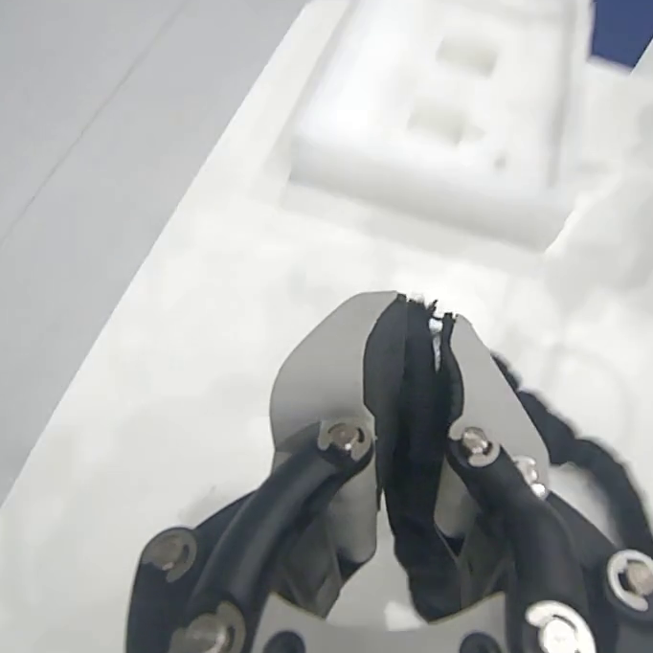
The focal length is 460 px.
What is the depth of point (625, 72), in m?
0.449
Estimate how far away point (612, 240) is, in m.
0.356
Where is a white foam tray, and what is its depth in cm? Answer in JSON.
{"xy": [425, 196], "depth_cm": 32.7}
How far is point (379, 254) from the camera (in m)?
0.328
